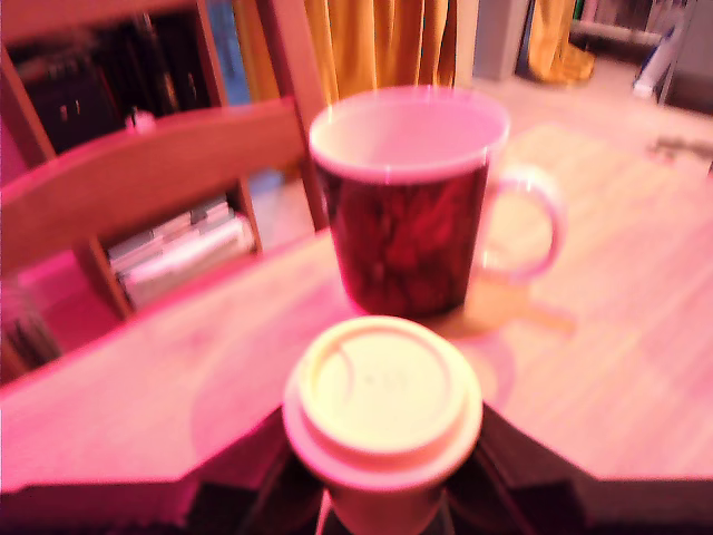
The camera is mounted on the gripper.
depth of pixel column 390, row 402 -> 9.0cm
Can you estimate how far pixel column 41, row 155 is from pixel column 108, row 81? -> 23.8cm
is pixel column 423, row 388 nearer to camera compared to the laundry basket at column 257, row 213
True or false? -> Not found
Locate any coffee cup and estimate the distance from the camera (cm). -> column 406, row 206, 18.6cm
